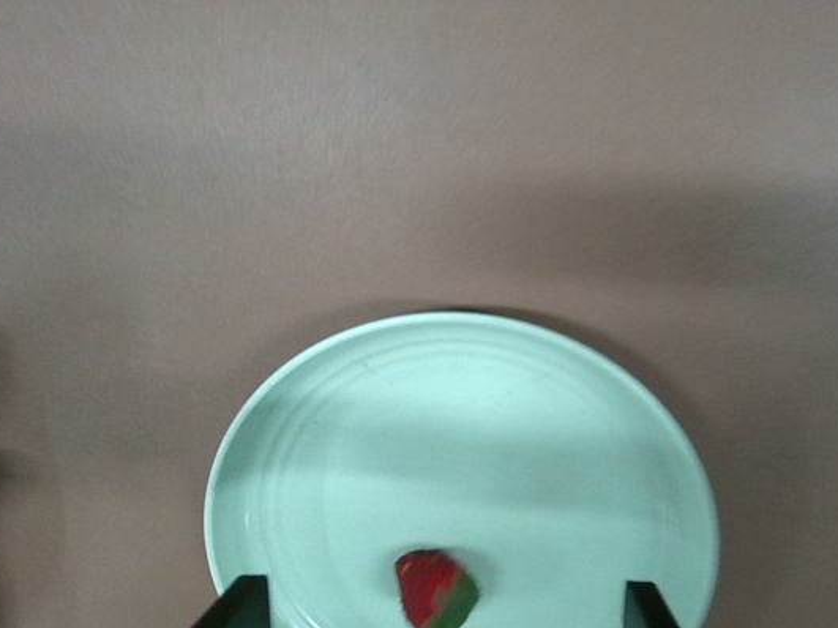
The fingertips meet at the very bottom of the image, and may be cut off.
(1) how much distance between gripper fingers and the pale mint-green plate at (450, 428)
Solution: 90 mm
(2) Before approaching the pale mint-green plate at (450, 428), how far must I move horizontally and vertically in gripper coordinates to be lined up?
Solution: left by 4 mm, then up by 38 mm
